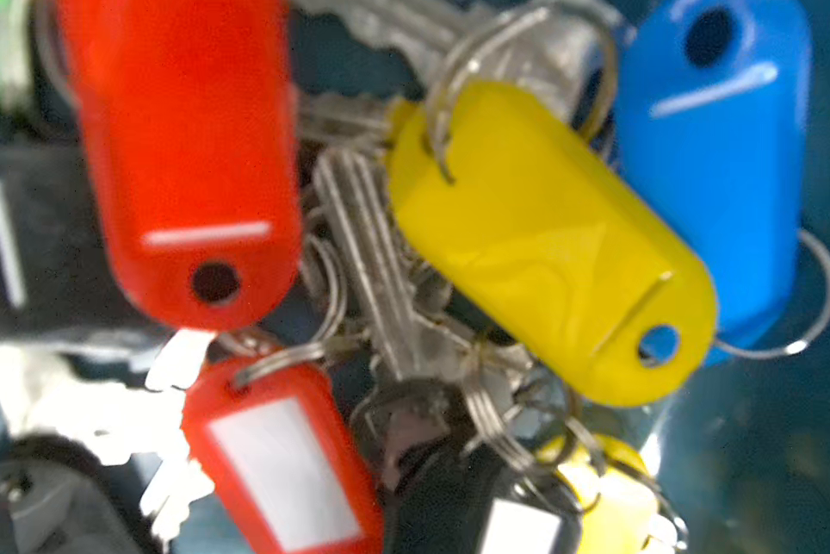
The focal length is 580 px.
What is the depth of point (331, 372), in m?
0.092
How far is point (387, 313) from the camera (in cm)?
8.9
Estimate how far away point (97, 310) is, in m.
0.080
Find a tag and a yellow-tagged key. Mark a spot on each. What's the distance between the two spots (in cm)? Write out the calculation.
Tag: at (716, 63), depth ≈ 7.0 cm
Yellow-tagged key: at (539, 232), depth ≈ 7.6 cm
Difference across the image ≈ 2.7 cm
Depth difference = 7.6 − 7.0 = 0.6 cm
Total distance = √(difference across the image² + depth difference²) = √(2.7² + 0.6²) = 2.8 cm
